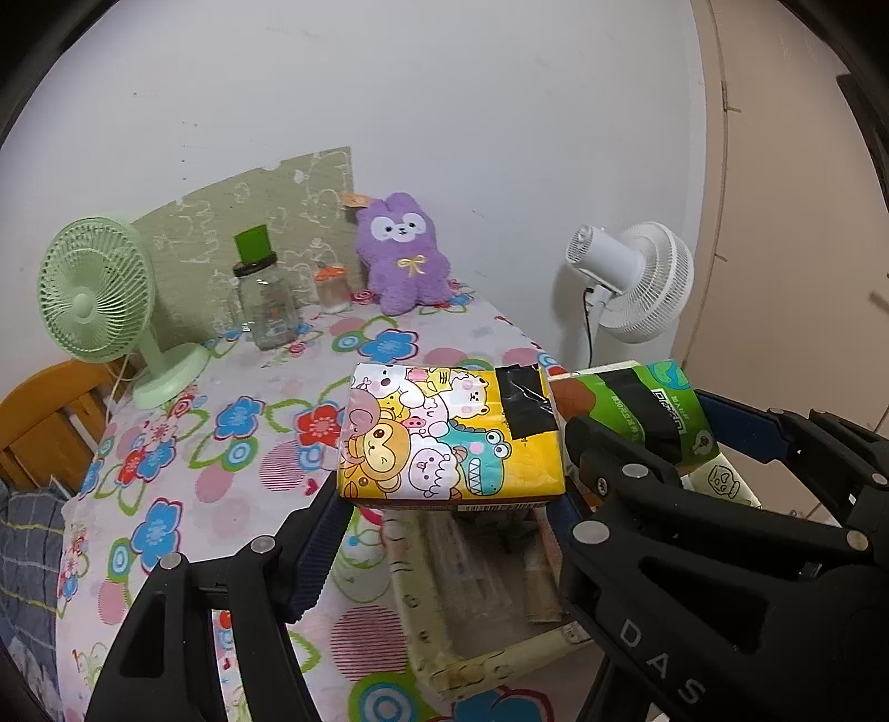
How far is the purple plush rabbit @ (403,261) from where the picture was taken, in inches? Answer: about 19.6 inches
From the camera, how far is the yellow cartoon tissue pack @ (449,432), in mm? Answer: about 111 millimetres
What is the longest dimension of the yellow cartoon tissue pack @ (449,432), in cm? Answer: about 7.3 centimetres
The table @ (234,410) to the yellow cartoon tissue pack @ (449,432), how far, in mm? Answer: about 377 millimetres
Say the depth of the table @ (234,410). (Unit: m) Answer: about 0.372 metres
